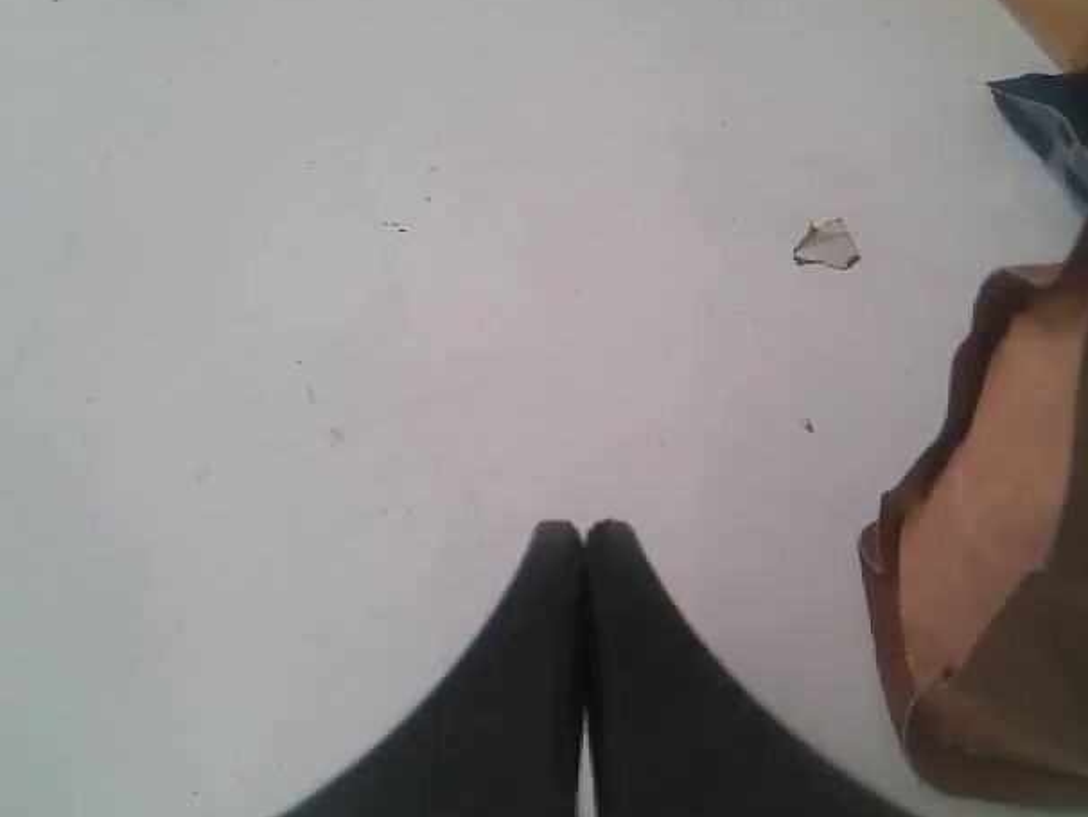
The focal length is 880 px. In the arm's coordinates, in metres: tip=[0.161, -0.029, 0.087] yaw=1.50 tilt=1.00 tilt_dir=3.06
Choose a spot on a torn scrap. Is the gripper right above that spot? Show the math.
Torn scrap: at (826, 241)
Spot straight below the gripper: (572, 756)
Offset right in the image ≈ 0.084 m
Offset up in the image ≈ 0.158 m
Image right, in the arm's axes = (cos(yaw), sin(yaw)) = (cos(1.50), sin(1.50)) = (0.071, 0.997)
Image up, in the arm's axes = (-sin(yaw), cos(yaw)) = (-0.997, 0.071)
Move = offset right × image right + offset up × image up = 0.084 × (0.071, 0.997) + 0.158 × (-0.997, 0.071) = (-0.152, 0.095) m
New position = tip + move = (0.161, -0.029) + (-0.152, 0.095) = (0.009, 0.066) m
Length of the move = √((-0.152)² + 0.095²) = 0.179 m
Lined up (within 0.02 m)? 0.179 ≥ 0.02, so no
